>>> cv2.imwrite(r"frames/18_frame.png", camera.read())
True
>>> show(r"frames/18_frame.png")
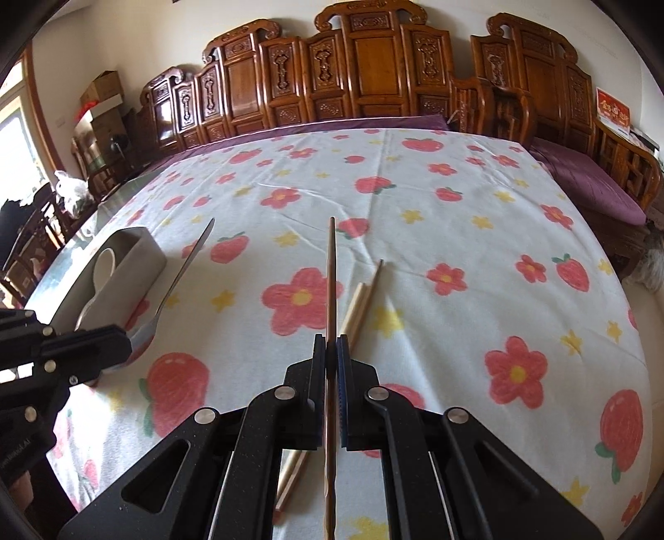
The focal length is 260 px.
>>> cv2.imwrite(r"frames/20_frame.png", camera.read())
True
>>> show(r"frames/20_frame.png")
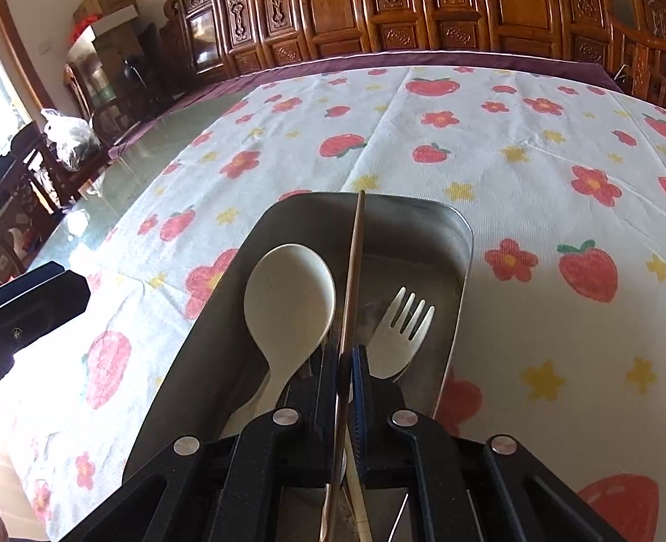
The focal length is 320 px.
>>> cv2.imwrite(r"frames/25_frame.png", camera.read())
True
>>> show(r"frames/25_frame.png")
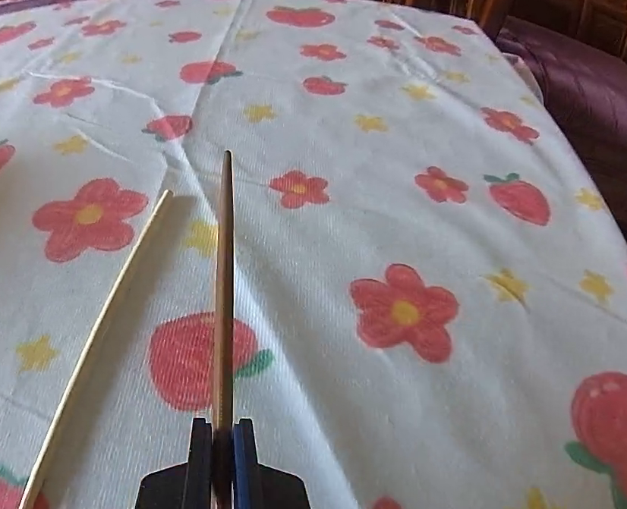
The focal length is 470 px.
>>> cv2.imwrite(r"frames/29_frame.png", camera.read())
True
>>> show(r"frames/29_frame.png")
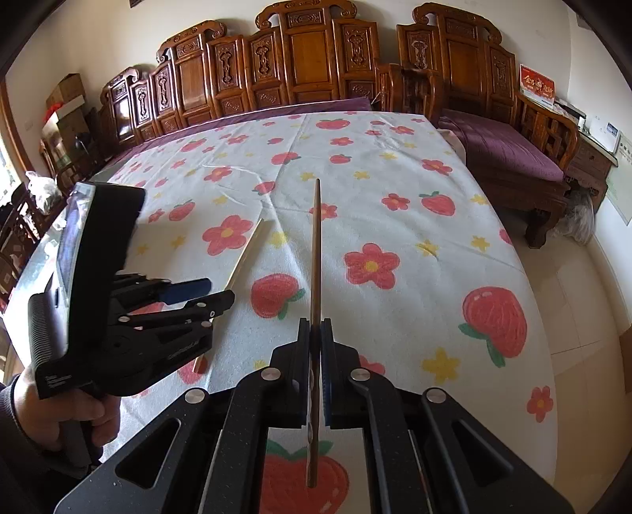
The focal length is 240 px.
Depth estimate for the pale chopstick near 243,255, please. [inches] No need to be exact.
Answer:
10 in
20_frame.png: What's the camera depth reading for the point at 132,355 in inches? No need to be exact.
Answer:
9 in
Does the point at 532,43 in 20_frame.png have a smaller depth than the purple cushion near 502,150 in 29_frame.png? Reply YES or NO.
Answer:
NO
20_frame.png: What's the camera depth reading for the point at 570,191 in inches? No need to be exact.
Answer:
8 in
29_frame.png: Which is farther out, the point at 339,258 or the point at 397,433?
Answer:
The point at 339,258
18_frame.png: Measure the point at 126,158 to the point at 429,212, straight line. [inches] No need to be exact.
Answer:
80 in
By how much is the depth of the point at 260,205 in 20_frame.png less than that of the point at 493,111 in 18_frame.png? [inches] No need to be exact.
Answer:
5 in
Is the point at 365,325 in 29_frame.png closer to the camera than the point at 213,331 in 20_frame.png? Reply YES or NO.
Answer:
NO
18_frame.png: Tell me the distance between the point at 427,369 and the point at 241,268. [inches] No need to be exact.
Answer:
8 in
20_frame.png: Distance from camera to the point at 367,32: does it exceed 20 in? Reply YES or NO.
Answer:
YES
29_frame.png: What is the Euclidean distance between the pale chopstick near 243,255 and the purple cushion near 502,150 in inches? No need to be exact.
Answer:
34 in
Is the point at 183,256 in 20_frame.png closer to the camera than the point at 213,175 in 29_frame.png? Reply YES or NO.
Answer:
YES
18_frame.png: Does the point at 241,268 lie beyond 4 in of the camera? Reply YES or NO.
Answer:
YES
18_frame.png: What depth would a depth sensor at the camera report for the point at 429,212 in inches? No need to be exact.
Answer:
10 in
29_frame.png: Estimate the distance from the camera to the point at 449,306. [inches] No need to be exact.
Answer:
8 in
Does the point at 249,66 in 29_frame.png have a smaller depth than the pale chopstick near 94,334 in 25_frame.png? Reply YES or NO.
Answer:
NO
